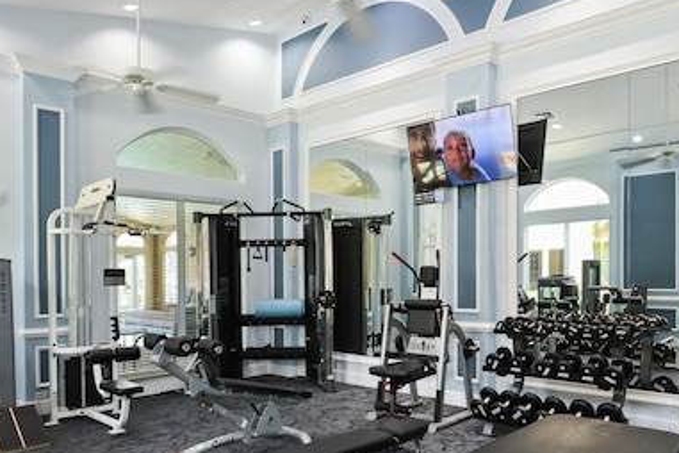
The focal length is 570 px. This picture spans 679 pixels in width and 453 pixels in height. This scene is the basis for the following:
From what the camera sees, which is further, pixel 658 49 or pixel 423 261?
pixel 423 261

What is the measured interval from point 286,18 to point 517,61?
10.00ft

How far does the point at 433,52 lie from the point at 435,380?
3242 millimetres

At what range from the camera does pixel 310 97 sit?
22.9ft

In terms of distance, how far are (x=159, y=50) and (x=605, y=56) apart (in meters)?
4.48

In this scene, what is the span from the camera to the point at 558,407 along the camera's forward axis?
158 inches

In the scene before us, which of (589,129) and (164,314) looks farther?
(164,314)

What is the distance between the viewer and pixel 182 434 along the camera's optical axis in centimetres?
446

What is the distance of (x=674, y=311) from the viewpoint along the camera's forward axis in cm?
480

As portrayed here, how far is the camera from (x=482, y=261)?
5.19 metres

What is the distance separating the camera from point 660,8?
4.32m

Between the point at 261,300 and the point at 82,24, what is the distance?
331cm

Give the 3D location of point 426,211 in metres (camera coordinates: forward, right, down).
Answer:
(6.30, 0.96, -0.15)

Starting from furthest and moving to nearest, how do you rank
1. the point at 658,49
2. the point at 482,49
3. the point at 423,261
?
the point at 423,261 → the point at 482,49 → the point at 658,49

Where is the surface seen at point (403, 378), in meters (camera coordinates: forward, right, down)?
(4.47, 0.51, 1.22)

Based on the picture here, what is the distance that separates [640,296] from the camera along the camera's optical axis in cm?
491

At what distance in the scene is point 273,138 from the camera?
7343mm

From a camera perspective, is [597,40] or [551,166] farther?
[551,166]

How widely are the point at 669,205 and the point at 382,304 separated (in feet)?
10.3

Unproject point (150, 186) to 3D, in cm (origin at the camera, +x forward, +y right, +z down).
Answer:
(625, -201, -41)

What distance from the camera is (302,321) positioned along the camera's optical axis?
6174 mm

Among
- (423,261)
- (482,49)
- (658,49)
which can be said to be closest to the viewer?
(658,49)

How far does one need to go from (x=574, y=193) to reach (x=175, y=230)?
4.25m
